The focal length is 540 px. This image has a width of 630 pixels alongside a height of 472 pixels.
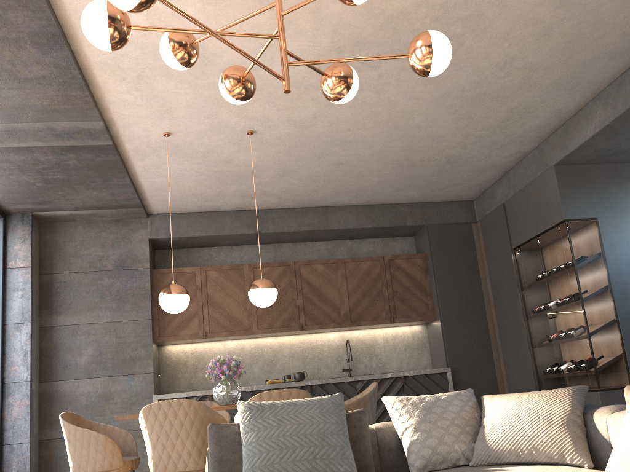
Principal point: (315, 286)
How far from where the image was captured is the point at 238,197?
20.2 feet

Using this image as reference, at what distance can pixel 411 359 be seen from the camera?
6.97 metres

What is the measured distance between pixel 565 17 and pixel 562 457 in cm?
288

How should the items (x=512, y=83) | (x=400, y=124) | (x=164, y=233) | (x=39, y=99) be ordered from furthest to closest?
(x=164, y=233) > (x=400, y=124) > (x=512, y=83) > (x=39, y=99)

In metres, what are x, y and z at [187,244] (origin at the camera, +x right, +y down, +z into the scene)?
(-1.58, -0.51, 6.72)

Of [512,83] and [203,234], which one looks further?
[203,234]

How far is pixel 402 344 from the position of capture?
6.99 m

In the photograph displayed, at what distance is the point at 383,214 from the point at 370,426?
428 centimetres

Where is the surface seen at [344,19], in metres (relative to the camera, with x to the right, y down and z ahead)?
(0.19, -1.67, 3.40)

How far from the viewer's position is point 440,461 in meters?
2.53

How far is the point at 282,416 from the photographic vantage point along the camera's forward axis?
251 cm

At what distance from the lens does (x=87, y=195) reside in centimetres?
555

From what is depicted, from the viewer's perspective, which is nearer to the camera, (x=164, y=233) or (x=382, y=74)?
(x=382, y=74)

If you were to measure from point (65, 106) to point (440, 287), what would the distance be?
4.54 metres

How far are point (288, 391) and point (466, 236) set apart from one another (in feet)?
13.9

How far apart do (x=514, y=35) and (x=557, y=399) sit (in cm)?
256

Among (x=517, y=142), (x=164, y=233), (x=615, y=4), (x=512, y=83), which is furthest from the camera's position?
(x=164, y=233)

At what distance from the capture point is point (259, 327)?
6.43 m

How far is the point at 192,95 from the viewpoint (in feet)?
13.3

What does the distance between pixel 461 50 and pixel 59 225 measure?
471cm

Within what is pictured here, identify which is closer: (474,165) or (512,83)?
(512,83)

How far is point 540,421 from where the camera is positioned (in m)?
2.44

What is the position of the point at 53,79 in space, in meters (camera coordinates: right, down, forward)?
(-1.75, -1.38, 3.63)
